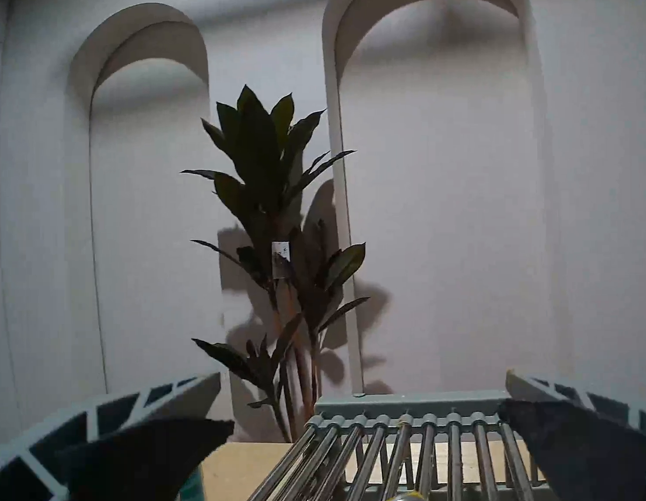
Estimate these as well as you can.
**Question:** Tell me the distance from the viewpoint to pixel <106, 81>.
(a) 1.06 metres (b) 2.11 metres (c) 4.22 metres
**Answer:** b

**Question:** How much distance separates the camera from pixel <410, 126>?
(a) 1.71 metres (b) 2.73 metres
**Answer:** a

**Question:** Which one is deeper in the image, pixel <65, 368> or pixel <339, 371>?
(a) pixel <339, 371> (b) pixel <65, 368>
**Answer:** b

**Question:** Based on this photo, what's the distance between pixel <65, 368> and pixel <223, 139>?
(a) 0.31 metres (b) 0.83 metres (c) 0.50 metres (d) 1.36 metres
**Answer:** d

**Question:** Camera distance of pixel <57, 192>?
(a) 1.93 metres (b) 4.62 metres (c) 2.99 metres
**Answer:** a

